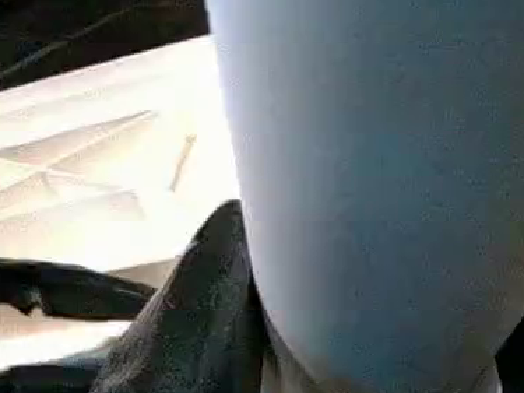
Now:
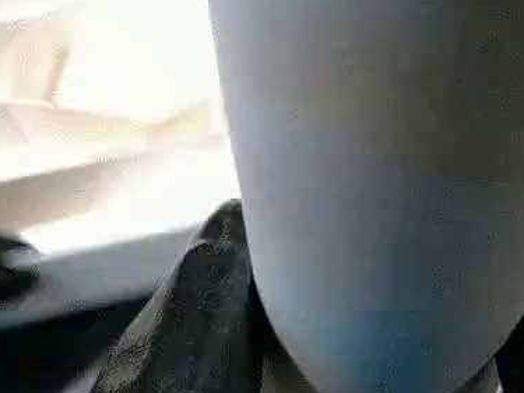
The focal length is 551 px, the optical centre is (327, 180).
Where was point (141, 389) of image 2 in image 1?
on the gripper
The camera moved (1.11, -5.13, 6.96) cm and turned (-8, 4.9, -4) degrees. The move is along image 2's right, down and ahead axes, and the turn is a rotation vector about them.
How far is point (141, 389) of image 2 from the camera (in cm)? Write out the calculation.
Same point in image 1: it moves with the camera, so can't triangulate
Estimated depth: about 6.2 cm
